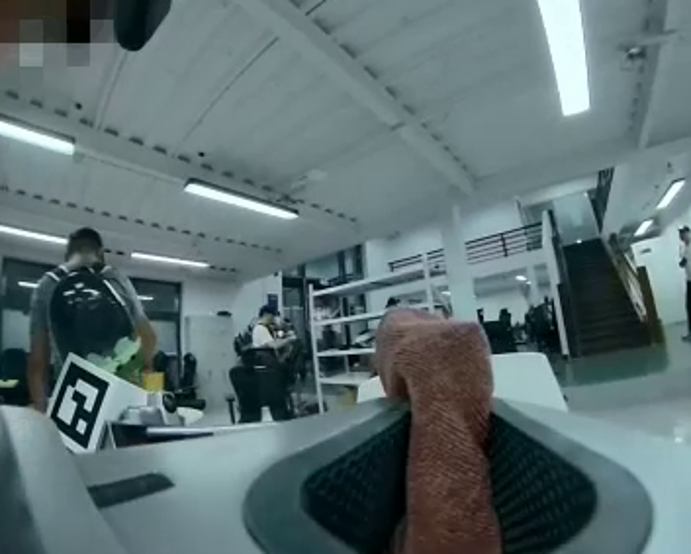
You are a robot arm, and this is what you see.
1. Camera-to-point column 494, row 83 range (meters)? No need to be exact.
1.8
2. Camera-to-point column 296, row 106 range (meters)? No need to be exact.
2.2
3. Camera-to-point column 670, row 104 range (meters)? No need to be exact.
1.4
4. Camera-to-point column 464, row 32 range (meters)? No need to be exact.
1.4
